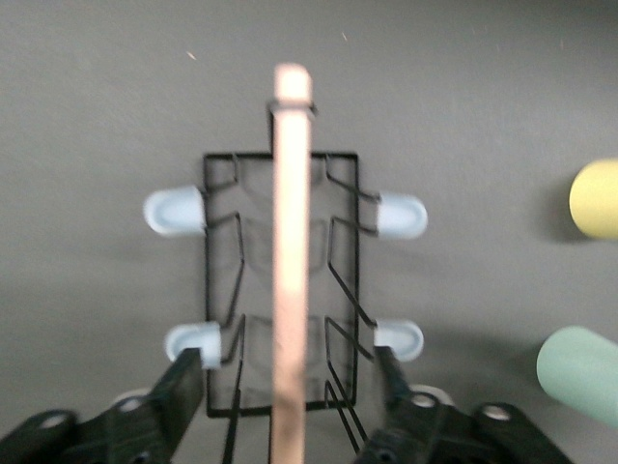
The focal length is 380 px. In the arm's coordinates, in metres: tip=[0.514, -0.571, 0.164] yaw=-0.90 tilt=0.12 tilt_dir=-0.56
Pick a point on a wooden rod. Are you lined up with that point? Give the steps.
Wooden rod: pixel (290, 261)
Where the gripper would land: (288, 374)
Error right in the picture ≈ 0.002 m
Error up in the picture ≈ 0.051 m
Picture right, in the arm's axes = (cos(yaw), sin(yaw)) = (cos(-0.90), sin(-0.90)) = (0.622, -0.783)
Picture up, in the arm's axes = (-sin(yaw), cos(yaw)) = (0.783, 0.622)
Move = error right * picture right + error up * picture up = 0.002 * (0.622, -0.783) + 0.051 * (0.783, 0.622) = (0.041, 0.030) m
Goal = tip + move = (0.514, -0.571) + (0.041, 0.030) = (0.555, -0.541) m
Length of the move = sqrt(0.041^2 + 0.030^2) = 0.051 m
Lined up (within 0.02 m)? 0.051 >= 0.02, so no
